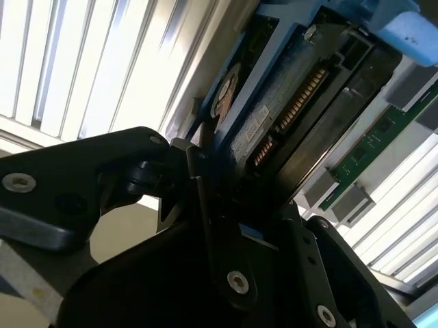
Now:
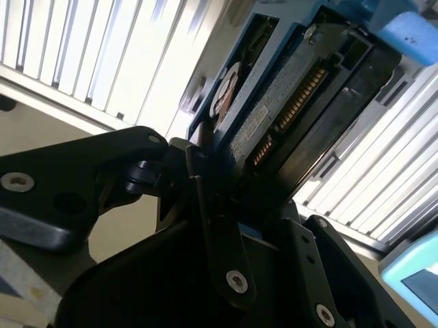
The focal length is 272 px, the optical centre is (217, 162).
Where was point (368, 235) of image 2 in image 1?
[392, 277]
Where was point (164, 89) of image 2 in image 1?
[135, 110]
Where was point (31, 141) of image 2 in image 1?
hidden
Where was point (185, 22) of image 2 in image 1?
[159, 19]
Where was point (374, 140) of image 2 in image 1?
[408, 171]
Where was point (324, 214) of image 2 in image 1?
hidden
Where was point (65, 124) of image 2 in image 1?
[9, 152]
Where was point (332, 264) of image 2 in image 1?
on the gripper
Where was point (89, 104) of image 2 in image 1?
[38, 129]
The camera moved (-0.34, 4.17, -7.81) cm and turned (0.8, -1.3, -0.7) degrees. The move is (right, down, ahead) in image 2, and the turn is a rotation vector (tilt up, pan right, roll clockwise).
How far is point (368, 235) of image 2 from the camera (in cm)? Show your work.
In image 1: (392, 277)
Lens distortion: small
Corrected for the turn = (392, 277) rotated by (-0.8, 1.3, 0.7) degrees = (400, 286)
Shift in y = 286 - 235 = 51 px
Pixels from centre = 286 - 162 = 124 px
Depth = (focal length × move down - pixels from centre × move ahead) / shift = (272 × 4.17 - 124 × (-7.81)) / 51 = (1134.24 - (-968.44)) / 51 = 2102.68 / 51 = 41.2 cm
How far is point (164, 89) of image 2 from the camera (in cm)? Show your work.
In image 1: (135, 110)
Lens distortion: small
Corrected for the turn = (135, 110) rotated by (-0.8, 1.3, 0.7) degrees = (142, 113)
Shift in y = 113 - 89 = 24 px
Pixels from centre = 113 - 162 = -49 px
Depth = (focal length × move down - pixels from centre × move ahead) / shift = (272 × 4.17 - (-49) × (-7.81)) / 24 = (1134.24 - 382.69) / 24 = 751.55 / 24 = 31.3 cm
